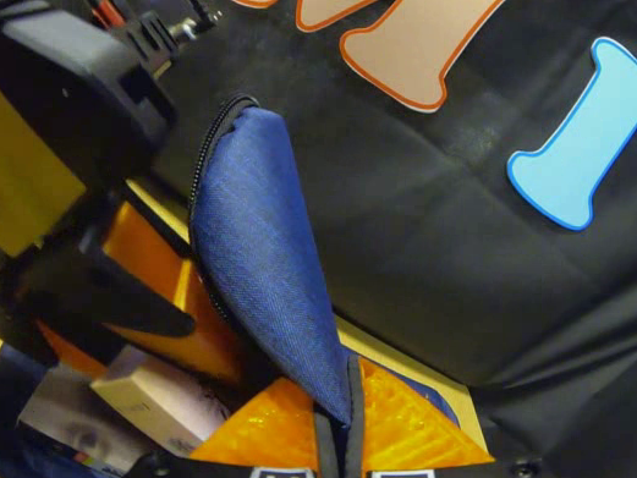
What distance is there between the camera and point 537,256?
491 mm

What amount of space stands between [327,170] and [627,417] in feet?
2.621

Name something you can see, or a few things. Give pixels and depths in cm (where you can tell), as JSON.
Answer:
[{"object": "black cloth wall", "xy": [542, 235], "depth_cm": 47.6}, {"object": "pink book", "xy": [162, 395]}]

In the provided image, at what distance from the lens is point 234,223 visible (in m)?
0.107

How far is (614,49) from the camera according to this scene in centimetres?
33.8

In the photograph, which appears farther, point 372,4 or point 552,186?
point 552,186

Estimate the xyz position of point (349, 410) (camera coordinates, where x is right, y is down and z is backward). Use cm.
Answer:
(0.8, 5.6, -10.2)

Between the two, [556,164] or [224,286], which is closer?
[224,286]

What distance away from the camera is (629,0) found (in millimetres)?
299

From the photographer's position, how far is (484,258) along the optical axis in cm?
50.5

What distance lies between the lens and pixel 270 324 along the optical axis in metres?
0.106

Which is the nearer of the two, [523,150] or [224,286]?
[224,286]

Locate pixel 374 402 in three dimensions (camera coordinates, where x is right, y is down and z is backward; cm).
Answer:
(1.6, 5.6, -10.8)

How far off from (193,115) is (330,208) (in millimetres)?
231

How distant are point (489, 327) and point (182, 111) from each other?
57.4 cm

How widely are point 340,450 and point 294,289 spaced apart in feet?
0.173

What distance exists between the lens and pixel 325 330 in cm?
11.4

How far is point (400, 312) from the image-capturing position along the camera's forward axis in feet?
1.857
